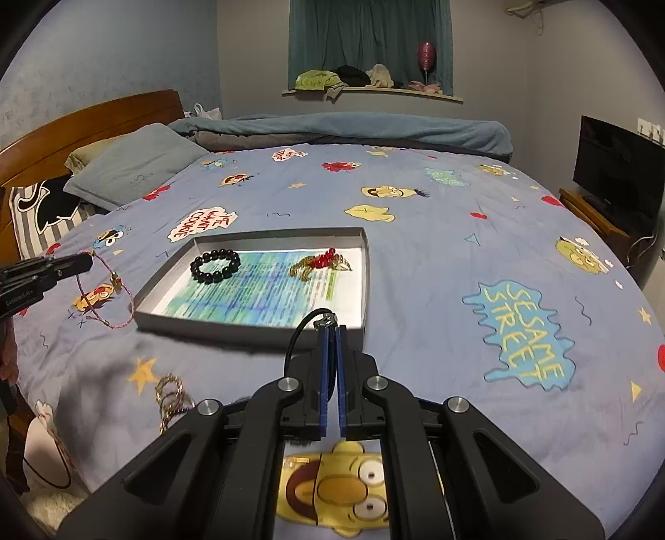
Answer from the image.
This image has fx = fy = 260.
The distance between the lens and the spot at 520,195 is 563 millimetres.
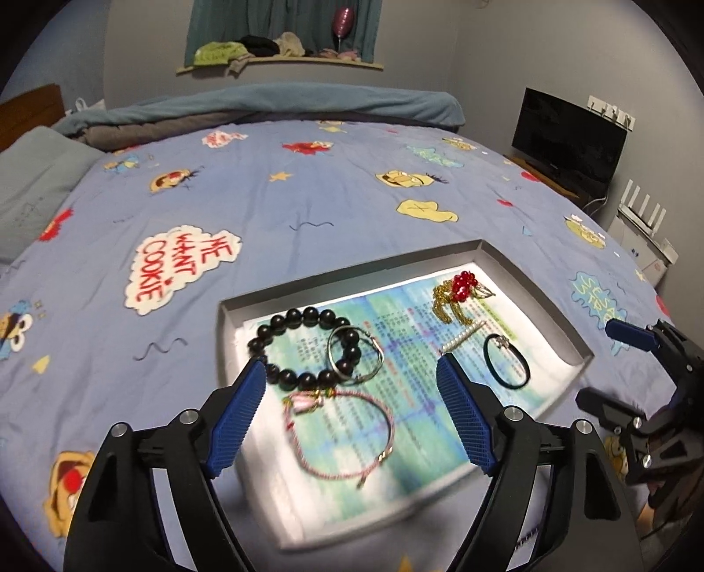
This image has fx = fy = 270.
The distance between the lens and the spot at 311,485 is 139 millimetres.
